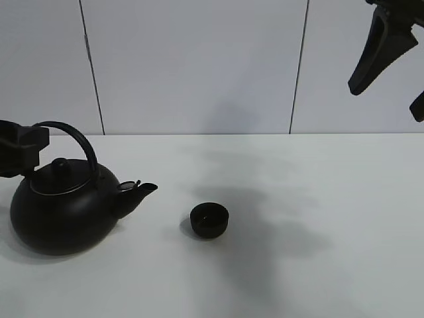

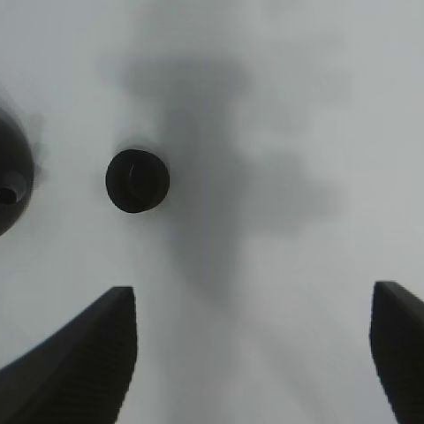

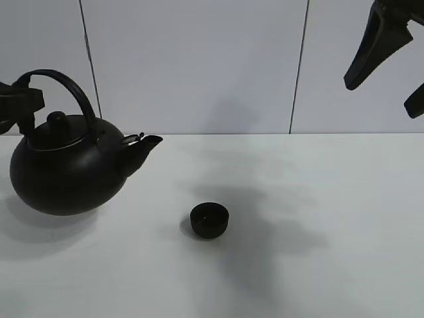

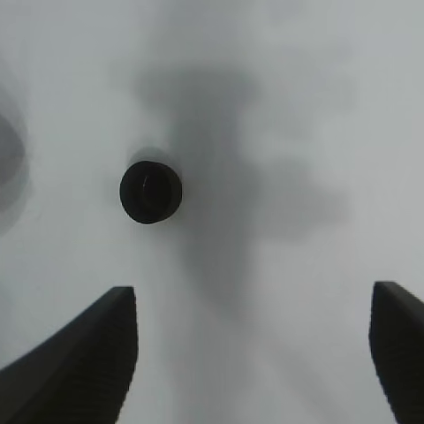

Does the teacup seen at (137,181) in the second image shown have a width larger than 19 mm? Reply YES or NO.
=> YES
